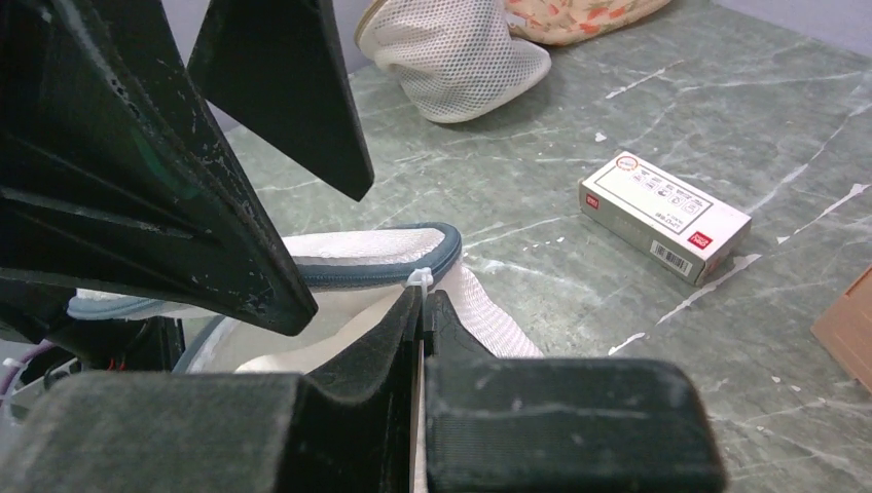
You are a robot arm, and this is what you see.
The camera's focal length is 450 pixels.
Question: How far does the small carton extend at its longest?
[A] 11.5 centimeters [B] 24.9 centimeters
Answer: A

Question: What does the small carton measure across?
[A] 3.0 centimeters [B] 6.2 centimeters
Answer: B

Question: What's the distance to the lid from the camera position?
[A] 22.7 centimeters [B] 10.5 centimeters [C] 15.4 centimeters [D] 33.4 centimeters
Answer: C

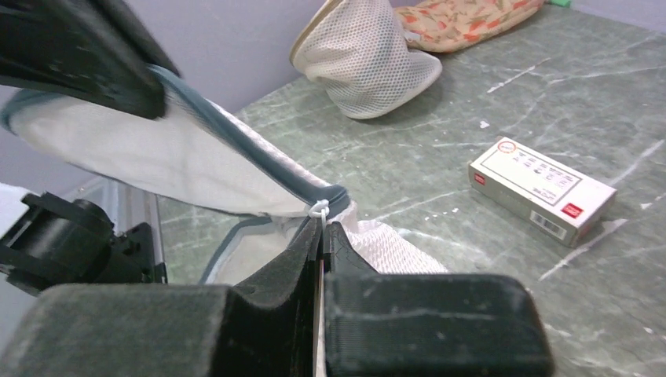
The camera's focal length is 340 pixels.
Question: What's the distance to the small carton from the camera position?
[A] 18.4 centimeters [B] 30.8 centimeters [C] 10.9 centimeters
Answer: B

